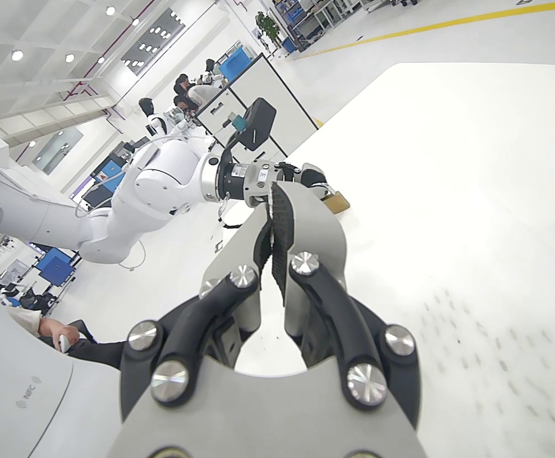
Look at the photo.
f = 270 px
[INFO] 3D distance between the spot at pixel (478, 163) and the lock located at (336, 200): 179 millimeters.
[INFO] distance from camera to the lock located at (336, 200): 415 millimeters.
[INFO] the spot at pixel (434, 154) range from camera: 362 millimeters.
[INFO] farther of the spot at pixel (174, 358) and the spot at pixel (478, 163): The spot at pixel (478, 163).
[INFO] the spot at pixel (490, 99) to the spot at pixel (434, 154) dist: 107 millimeters.
